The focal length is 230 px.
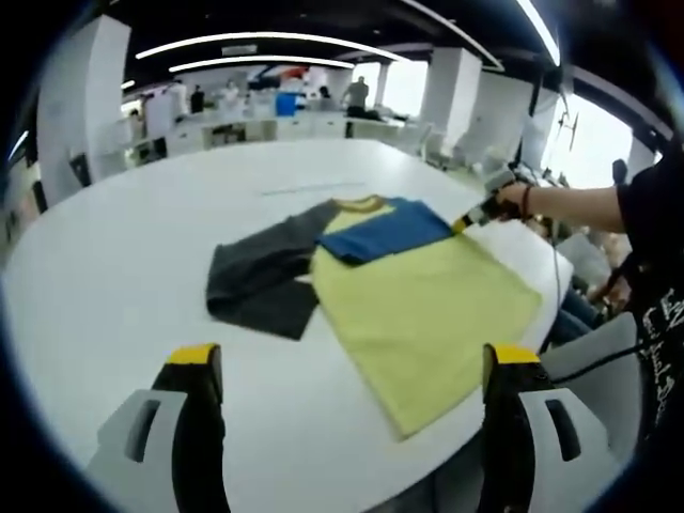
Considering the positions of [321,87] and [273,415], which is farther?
[321,87]

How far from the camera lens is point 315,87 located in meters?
5.135

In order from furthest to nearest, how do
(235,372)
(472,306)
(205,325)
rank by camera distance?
(472,306), (205,325), (235,372)

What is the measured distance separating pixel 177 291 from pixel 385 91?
6752mm

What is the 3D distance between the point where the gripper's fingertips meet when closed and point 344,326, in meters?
0.139

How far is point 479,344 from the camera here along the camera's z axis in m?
0.250

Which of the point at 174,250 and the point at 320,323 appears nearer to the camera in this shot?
the point at 320,323

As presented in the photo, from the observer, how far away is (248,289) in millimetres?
274

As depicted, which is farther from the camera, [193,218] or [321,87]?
[321,87]

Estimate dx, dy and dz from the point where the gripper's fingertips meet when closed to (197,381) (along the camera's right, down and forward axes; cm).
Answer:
(-5.6, -0.1, -6.3)

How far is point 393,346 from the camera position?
243 mm

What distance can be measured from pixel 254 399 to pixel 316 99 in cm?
494.7

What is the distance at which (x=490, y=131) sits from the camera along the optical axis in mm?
3569

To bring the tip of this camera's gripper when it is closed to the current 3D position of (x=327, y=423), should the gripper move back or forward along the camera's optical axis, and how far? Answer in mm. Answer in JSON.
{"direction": "forward", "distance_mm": 41}

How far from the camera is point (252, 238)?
35.7 centimetres

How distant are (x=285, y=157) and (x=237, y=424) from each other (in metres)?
0.802

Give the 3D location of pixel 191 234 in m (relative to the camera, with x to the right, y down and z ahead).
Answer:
(-0.299, -0.031, 0.351)

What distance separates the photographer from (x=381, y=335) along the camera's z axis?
25.4 cm

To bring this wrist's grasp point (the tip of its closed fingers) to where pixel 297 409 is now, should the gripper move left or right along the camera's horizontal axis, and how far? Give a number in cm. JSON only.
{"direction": "left", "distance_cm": 4.7}

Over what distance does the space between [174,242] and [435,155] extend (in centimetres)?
377.1

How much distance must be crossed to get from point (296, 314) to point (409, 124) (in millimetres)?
2709

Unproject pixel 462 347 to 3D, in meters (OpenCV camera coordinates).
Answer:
(0.143, 0.124, 0.246)

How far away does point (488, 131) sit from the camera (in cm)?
359.0

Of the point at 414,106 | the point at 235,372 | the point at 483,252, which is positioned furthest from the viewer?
the point at 414,106

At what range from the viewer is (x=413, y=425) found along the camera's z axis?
167mm

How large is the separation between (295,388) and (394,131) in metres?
3.167

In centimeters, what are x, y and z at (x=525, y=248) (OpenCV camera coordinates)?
(47.1, -0.8, 47.7)
